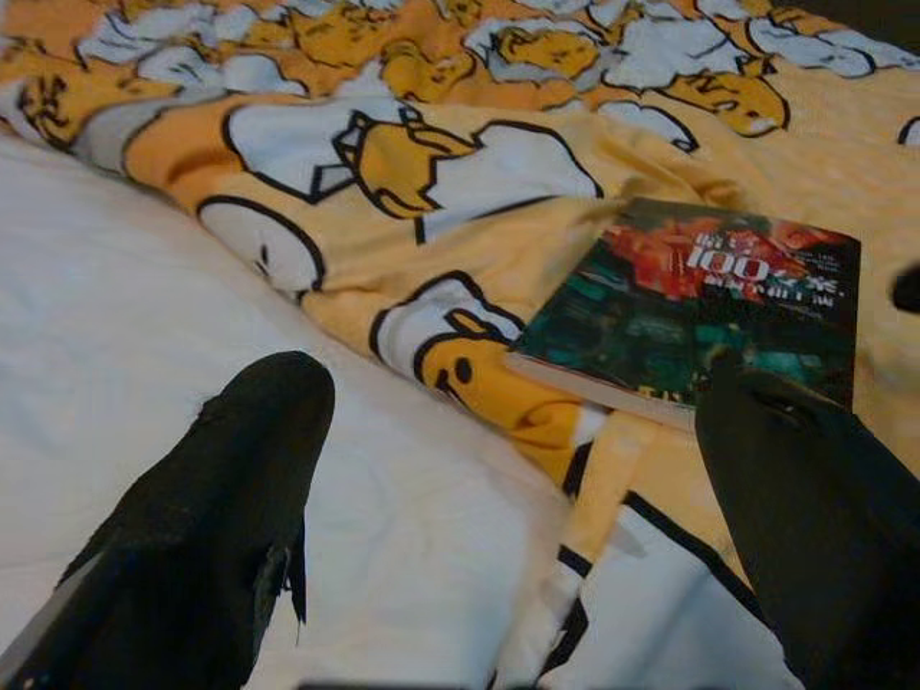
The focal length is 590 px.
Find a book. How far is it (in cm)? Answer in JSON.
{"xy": [682, 283], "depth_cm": 30.2}
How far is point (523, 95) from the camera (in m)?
0.501
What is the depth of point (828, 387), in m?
0.237
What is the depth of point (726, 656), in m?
0.204
